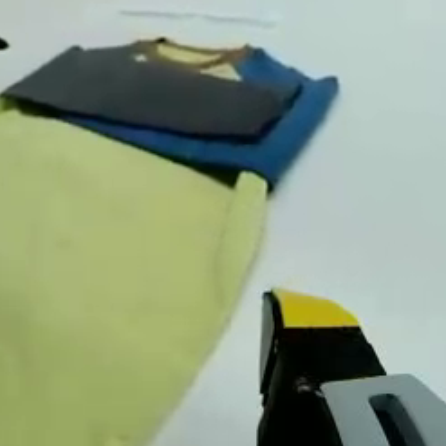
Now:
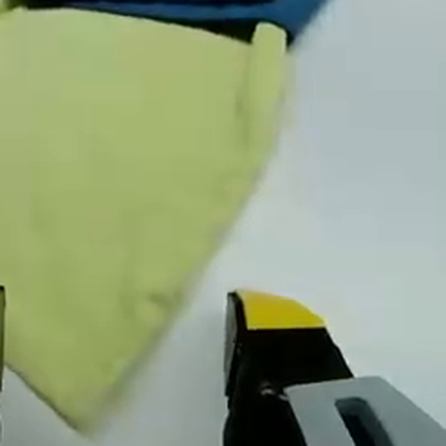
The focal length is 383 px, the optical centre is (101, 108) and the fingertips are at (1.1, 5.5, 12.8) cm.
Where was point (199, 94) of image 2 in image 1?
[178, 247]
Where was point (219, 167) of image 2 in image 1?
[189, 324]
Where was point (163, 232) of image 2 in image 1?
[133, 381]
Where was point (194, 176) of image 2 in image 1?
[165, 331]
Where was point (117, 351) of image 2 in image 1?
out of view
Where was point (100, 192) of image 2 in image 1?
[79, 336]
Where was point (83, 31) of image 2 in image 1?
[73, 153]
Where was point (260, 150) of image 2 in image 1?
[230, 307]
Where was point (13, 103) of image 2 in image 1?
[4, 227]
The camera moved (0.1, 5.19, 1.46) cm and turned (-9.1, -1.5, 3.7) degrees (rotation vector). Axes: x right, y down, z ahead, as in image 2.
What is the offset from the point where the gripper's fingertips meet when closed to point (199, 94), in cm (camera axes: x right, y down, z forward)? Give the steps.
Match in image 1: (178, 247)
Lens distortion: too large to triangulate
Depth ~ 20.5 cm
Right of the camera ~ 5.4 cm
Down from the camera ~ -0.8 cm
Offset = (right, down, depth) - fingertips = (5.4, -0.8, 20.5) - (1.1, 5.5, 12.8) = (4.3, -6.3, 7.7) cm
Is that point where the fingertips would close? no
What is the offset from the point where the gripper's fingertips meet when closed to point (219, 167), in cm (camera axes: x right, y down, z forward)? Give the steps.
Match in image 1: (189, 324)
Lens distortion: too large to triangulate
Depth ~ 16.4 cm
Right of the camera ~ 5.3 cm
Down from the camera ~ 2.6 cm
Offset = (right, down, depth) - fingertips = (5.3, 2.6, 16.4) - (1.1, 5.5, 12.8) = (4.2, -2.9, 3.6) cm
Is that point where the fingertips would close? no
